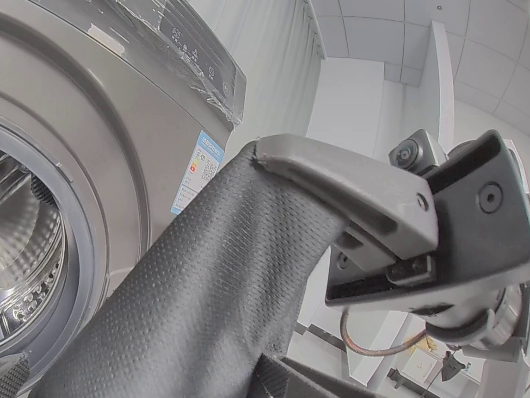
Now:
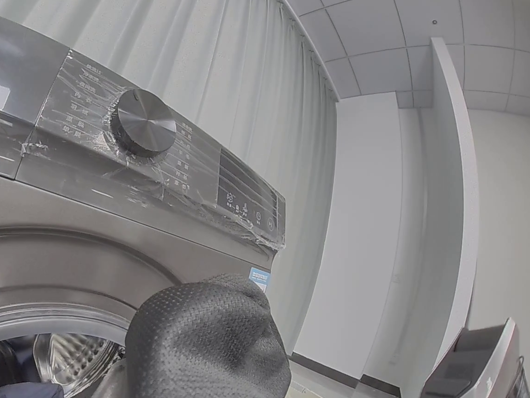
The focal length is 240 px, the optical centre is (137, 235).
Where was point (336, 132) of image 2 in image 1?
[317, 87]
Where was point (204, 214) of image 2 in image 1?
[143, 36]
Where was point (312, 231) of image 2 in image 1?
hidden
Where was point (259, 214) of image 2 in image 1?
[213, 71]
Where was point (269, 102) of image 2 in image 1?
[251, 35]
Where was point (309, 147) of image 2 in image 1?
[286, 93]
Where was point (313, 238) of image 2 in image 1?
hidden
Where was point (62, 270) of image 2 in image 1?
out of view
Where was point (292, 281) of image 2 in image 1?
hidden
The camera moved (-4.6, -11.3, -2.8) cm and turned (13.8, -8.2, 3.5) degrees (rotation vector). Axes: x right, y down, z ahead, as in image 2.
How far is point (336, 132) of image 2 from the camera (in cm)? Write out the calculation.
Same point in image 1: (317, 87)
Lens distortion: too large to triangulate
Depth ≈ 204.3 cm
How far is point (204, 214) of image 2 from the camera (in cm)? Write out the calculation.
Same point in image 1: (143, 36)
Lens distortion: too large to triangulate
Depth ≈ 24.6 cm
